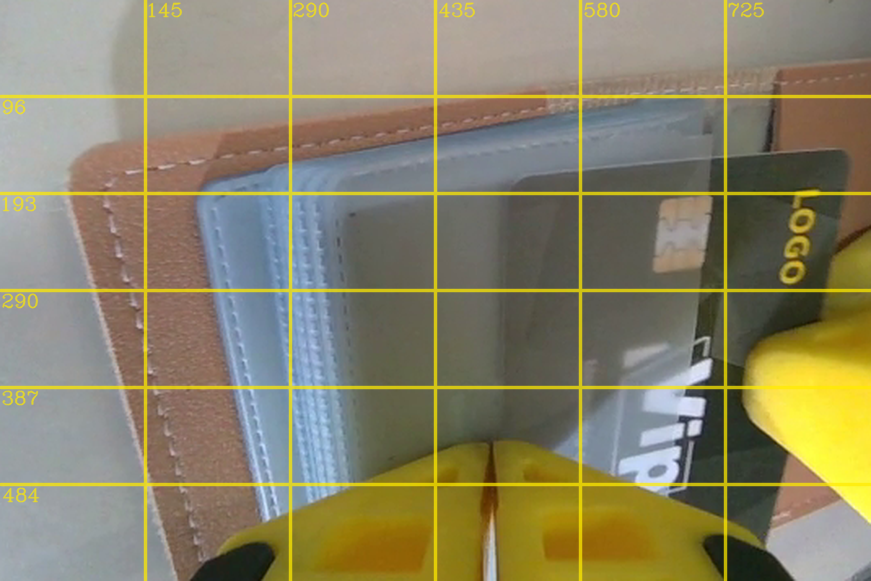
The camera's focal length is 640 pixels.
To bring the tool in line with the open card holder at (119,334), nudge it left.
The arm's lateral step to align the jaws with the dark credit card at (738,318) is 4.0 centimetres right.
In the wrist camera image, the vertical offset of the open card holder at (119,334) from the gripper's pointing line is 3.1 centimetres up.
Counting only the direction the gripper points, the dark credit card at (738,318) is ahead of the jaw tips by 1.7 centimetres.
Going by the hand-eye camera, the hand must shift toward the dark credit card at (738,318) up.
